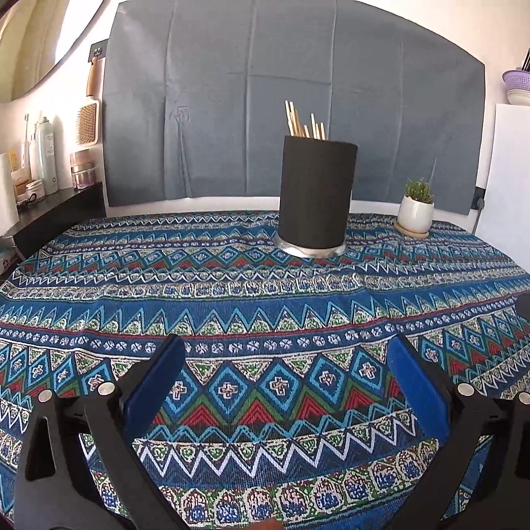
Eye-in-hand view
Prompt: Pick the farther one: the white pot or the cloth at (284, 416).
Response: The white pot is more distant.

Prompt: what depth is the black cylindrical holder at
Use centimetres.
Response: It's 30.4 cm away.

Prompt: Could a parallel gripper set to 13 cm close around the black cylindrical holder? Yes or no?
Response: Yes

